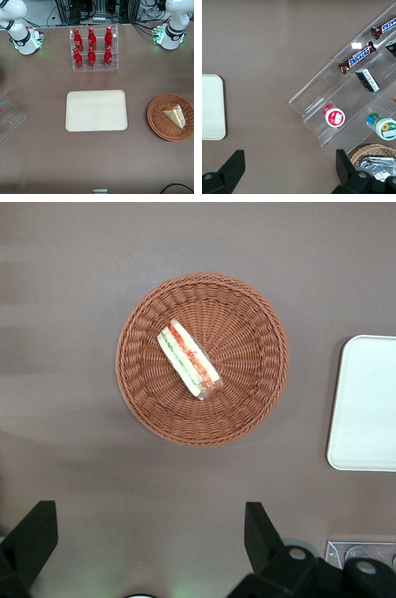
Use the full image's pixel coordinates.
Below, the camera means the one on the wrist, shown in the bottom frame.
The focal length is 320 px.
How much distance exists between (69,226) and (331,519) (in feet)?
2.498

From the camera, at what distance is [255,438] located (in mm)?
639

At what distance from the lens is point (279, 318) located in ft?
1.965

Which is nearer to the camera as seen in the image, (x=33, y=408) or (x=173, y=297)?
(x=173, y=297)

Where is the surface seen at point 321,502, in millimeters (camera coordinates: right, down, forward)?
(258, 212, 679)

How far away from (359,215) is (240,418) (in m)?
0.409

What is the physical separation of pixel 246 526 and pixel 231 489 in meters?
0.530

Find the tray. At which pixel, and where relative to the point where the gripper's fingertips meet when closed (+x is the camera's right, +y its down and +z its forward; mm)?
(390, 405), offset (396, -44, 485)

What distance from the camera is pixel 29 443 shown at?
0.601 metres

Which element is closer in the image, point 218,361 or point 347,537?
point 218,361

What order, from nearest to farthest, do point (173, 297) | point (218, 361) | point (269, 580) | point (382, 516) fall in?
point (269, 580) < point (173, 297) < point (218, 361) < point (382, 516)

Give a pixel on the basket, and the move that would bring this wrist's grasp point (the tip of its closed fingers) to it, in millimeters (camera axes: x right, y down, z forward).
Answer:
(246, 366), offset (110, -116, 432)

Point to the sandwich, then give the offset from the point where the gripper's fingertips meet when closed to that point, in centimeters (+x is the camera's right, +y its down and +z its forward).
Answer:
(189, 358), offset (1.0, -12.0, 34.0)

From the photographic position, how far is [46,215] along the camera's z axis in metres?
0.530

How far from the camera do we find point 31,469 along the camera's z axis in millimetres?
610

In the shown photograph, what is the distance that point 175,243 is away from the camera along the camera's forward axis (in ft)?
1.829

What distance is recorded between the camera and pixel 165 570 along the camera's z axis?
2.229 ft

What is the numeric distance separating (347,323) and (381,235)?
0.511 feet

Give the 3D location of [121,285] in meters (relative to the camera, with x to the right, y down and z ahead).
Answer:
(-0.137, -0.203, 0.562)

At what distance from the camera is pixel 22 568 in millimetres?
111
